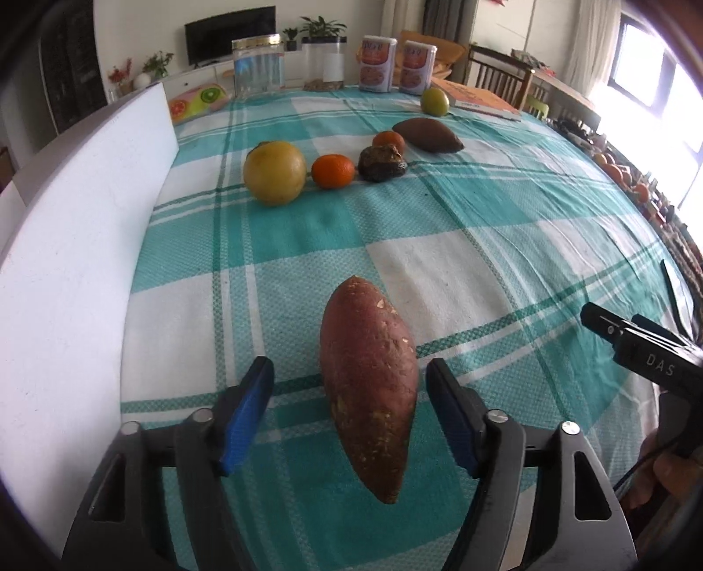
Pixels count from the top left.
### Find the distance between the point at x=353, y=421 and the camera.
About 3.4 inches.

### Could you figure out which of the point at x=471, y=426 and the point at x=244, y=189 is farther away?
The point at x=244, y=189 is further away.

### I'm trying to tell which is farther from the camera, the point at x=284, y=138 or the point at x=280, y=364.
The point at x=284, y=138 is further away.

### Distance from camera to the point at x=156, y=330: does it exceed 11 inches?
no

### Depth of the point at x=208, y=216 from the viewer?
About 7.4 inches.

